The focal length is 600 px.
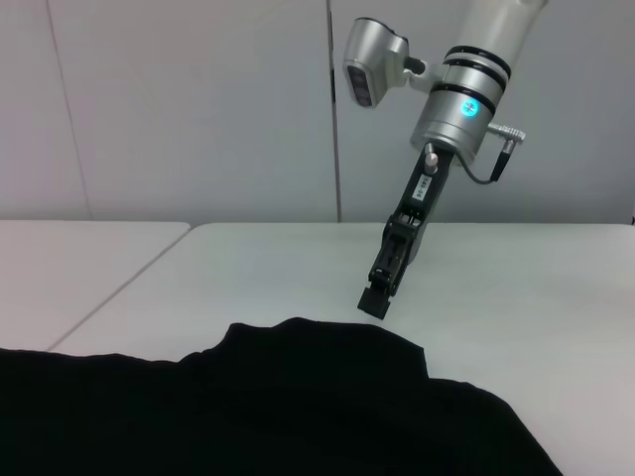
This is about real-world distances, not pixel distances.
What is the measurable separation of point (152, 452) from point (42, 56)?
2.087 feet

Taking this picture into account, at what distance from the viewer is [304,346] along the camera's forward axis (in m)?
0.506

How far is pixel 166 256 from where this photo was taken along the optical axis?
0.745 metres

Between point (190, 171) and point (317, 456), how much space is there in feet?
1.829

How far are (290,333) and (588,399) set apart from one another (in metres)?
0.237

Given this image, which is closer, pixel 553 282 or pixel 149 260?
pixel 553 282

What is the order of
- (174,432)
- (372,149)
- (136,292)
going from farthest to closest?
(372,149) > (136,292) > (174,432)

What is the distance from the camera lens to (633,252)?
66.6 centimetres

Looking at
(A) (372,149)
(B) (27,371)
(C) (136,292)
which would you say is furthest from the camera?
(A) (372,149)

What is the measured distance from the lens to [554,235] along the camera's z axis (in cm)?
73.1

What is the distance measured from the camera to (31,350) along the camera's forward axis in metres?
0.545

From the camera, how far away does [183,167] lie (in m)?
0.857

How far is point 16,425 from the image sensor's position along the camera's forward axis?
43.7 cm

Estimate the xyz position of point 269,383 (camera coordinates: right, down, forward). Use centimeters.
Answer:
(-3.1, 10.7, 45.6)

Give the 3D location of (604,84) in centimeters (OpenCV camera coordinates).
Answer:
(35.0, -18.7, 72.6)

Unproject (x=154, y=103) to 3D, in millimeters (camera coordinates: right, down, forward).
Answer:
(-213, -188, 828)

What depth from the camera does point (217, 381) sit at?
18.36 inches

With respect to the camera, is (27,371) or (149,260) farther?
(149,260)

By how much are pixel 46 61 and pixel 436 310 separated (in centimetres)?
62.6

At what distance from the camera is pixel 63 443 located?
0.416 meters

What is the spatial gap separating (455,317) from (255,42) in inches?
17.54

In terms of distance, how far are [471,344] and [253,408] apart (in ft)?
0.634

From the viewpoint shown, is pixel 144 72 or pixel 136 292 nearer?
pixel 136 292
